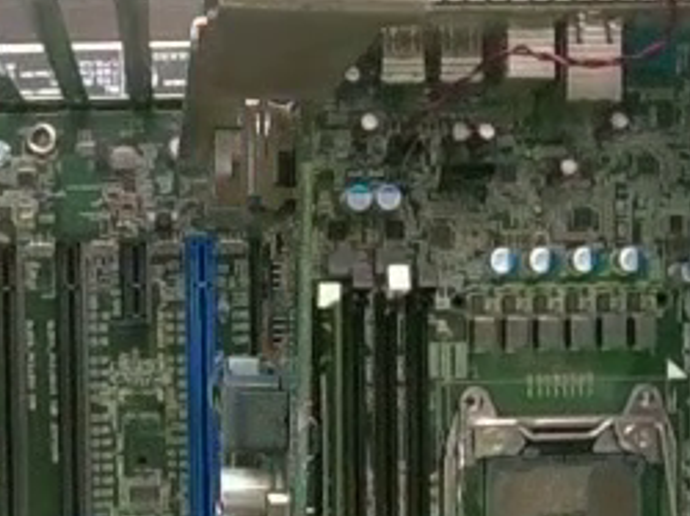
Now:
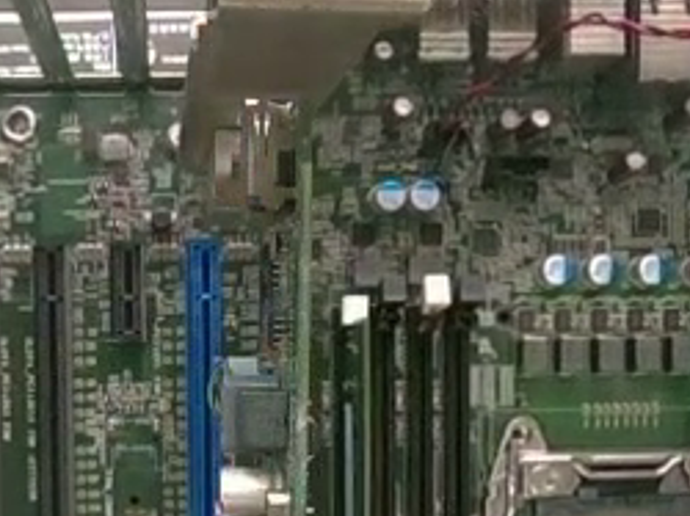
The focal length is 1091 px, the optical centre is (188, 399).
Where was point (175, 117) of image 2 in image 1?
[175, 131]
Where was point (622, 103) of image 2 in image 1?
[557, 117]
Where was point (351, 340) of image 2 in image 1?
[326, 321]
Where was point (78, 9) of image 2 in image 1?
[93, 40]
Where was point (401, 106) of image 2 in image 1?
[368, 121]
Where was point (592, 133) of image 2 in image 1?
[533, 143]
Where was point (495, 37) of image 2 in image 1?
[446, 62]
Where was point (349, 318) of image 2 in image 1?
[324, 302]
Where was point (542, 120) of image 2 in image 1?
[487, 132]
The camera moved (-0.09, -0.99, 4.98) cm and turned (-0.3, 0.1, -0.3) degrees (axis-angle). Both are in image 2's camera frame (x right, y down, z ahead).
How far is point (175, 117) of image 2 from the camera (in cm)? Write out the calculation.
Match in image 1: (175, 131)
Lens distortion: small
With the camera's turn undone = (175, 131) rotated by (0.3, -0.1, 0.3) degrees = (174, 125)
Disparity in y = 125 - 117 = 8 px, too small to triangulate
Depth ~ 29.7 cm
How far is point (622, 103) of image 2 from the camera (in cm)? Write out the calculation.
Match in image 1: (557, 117)
Lens distortion: small
With the camera's turn undone = (557, 117) rotated by (0.3, -0.1, 0.3) degrees = (557, 113)
Disparity in x = 557 - 622 = -65 px
Pixels from centre = 557 - 188 = 369 px
Depth = (focal length * move right - pixels from centre * move ahead) / disparity = (1091 * (-0.09) - 369 * 4.98) / (-65) = (-98.19 - 1837.62) / (-65) = -1935.81 / (-65) = 29.8 cm
